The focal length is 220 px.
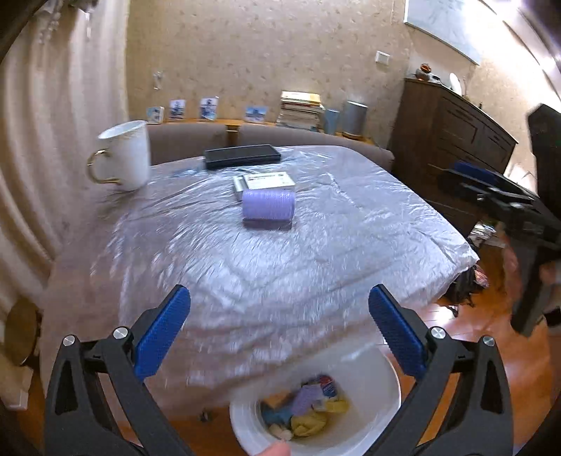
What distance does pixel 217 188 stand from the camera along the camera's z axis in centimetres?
34.4

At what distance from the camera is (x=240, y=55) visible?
1014 mm

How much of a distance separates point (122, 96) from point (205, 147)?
36.26 inches

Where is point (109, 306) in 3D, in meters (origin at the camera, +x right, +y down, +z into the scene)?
(-0.183, 0.084, 0.167)

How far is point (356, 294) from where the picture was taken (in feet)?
0.712

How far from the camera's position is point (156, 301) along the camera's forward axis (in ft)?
0.611

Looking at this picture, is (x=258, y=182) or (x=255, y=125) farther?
(x=255, y=125)

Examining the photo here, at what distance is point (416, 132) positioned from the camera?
3.087ft

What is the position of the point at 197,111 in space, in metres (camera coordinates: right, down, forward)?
(-0.551, -0.790, 1.219)

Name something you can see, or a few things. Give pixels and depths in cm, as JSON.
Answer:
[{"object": "purple roll", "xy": [269, 207], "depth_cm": 28.0}, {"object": "white box", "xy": [268, 181], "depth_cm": 34.7}, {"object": "white bin", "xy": [382, 379], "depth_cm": 28.7}, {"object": "dark flat case", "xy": [241, 156], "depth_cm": 41.8}, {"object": "white mug", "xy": [122, 154], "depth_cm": 25.8}, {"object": "plastic-covered table", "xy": [244, 267], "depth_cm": 23.3}]

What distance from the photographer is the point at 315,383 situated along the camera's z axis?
15.24 inches

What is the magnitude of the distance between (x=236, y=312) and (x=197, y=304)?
40 millimetres

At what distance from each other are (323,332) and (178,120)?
1547 mm

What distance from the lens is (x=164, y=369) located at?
13.8cm

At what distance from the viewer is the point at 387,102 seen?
1.106 metres

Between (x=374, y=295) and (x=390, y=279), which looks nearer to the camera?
(x=374, y=295)

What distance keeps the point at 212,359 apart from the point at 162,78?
1682 millimetres

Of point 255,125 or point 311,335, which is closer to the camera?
point 311,335
